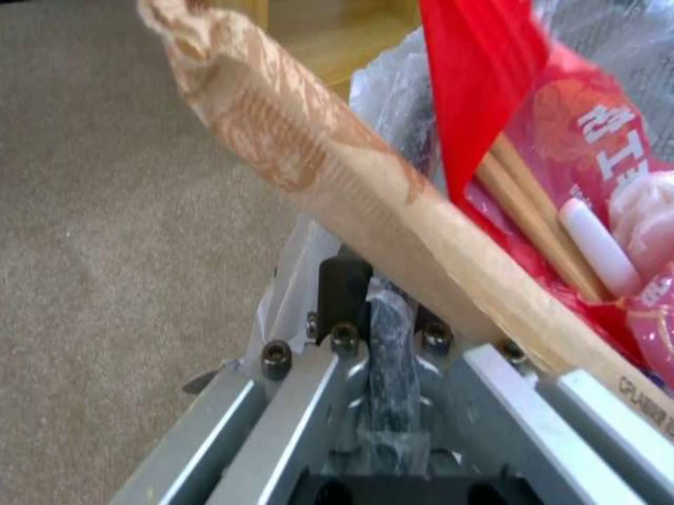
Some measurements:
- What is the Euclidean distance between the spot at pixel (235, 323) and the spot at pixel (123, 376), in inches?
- approximately 5.5 inches
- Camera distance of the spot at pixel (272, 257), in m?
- approximately 0.534 metres
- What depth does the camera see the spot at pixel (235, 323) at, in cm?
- approximately 46.9 centimetres
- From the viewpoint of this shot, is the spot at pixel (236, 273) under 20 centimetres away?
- no
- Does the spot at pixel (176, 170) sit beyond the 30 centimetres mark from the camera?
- yes
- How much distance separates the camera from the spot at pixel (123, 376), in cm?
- approximately 41.0 centimetres
